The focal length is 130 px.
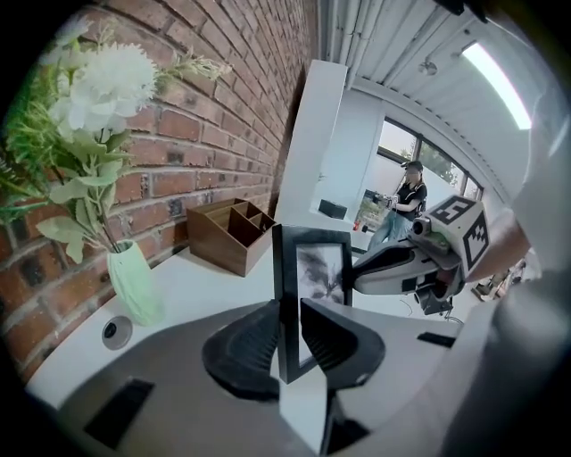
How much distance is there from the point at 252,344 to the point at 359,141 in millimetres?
2516

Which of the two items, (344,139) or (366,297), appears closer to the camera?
(366,297)

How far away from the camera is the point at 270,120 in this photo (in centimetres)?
56.2

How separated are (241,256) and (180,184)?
0.704 feet

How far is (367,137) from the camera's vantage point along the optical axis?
1.701 metres

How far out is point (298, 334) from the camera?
103mm

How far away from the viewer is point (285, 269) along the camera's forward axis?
108 millimetres

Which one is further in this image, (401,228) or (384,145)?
(384,145)

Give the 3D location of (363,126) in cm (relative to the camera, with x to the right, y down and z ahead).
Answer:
(119.8, -166.2, 164.8)

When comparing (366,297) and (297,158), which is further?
(297,158)

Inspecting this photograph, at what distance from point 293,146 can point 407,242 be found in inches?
34.86

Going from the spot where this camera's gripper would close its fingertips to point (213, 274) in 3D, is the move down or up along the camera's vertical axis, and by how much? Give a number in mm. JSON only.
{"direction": "down", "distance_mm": 39}

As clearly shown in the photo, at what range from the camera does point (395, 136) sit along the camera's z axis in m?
1.751

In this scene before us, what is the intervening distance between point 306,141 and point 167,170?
0.836 m

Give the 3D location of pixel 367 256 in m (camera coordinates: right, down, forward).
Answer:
(0.111, 0.036, 0.171)

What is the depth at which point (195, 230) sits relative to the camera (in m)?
0.264

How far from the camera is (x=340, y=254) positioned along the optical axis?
0.149 meters

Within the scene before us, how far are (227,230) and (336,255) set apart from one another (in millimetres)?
300

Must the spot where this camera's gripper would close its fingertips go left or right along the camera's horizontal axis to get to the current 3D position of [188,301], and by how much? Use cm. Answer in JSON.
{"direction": "left", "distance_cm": 17.7}

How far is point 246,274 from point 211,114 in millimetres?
396

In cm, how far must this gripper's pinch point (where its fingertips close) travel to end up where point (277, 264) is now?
3.0

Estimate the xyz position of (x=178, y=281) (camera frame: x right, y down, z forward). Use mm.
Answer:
(-212, 99, 211)

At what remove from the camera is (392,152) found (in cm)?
185.0

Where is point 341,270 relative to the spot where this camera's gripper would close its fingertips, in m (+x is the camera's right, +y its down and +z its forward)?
(0.055, -0.008, 0.039)

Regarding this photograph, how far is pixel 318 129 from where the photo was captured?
749 millimetres

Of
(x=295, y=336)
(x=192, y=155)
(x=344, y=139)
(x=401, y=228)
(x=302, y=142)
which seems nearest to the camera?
(x=295, y=336)

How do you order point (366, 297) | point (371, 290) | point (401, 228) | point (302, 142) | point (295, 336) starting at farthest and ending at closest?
point (401, 228) → point (302, 142) → point (366, 297) → point (371, 290) → point (295, 336)
